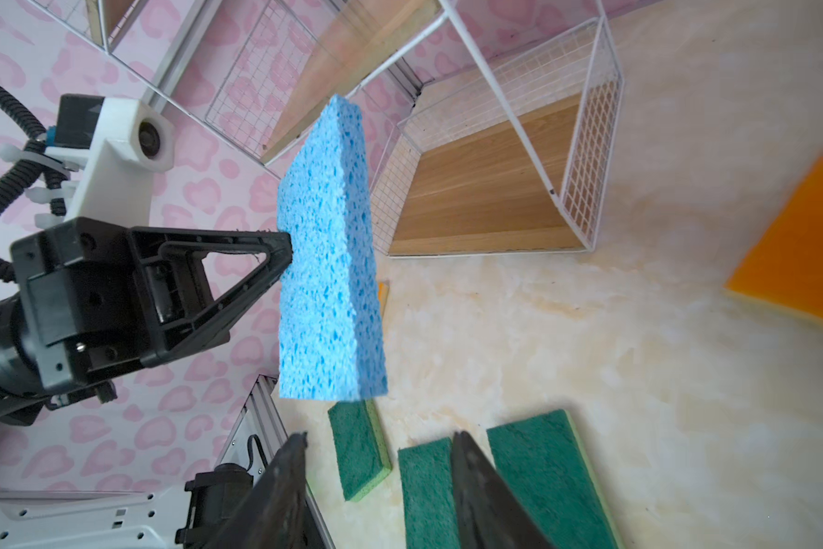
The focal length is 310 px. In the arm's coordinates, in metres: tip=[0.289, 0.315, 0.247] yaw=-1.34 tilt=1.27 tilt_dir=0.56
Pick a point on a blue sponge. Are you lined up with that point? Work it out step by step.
Blue sponge: at (331, 322)
Going straight down, the gripper lands at: (612, 492)
Offset right in the image: about -0.012 m
Offset up in the image: about 0.042 m
Image right, in the arm's axes = (cos(yaw), sin(yaw)) = (cos(-1.34), sin(-1.34)) = (0.229, -0.973)
Image up, in the arm's axes = (-sin(yaw), cos(yaw)) = (0.973, 0.229)
Move = offset right * image right + offset up * image up = -0.012 * (0.229, -0.973) + 0.042 * (0.973, 0.229) = (0.038, 0.021) m
Goal = tip + move = (0.289, 0.315) + (0.038, 0.021) = (0.327, 0.336) m
Distance to move = sqrt(0.038^2 + 0.021^2) = 0.043 m
Lined up (within 0.02 m)? 0.043 >= 0.02, so no
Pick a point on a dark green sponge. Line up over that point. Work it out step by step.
Dark green sponge: at (423, 463)
Going straight down, the gripper lands at: (612, 492)
Offset right in the image: about -0.156 m
Offset up in the image: about 0.032 m
Image right, in the arm's axes = (cos(yaw), sin(yaw)) = (cos(-1.34), sin(-1.34)) = (0.229, -0.973)
Image up, in the arm's axes = (-sin(yaw), cos(yaw)) = (0.973, 0.229)
Move = offset right * image right + offset up * image up = -0.156 * (0.229, -0.973) + 0.032 * (0.973, 0.229) = (-0.005, 0.159) m
Goal = tip + move = (0.289, 0.315) + (-0.005, 0.159) = (0.284, 0.474) m
Distance to move = sqrt((-0.005)^2 + 0.159^2) = 0.159 m
Lined up before the move (within 0.02 m)? 0.159 >= 0.02, so no
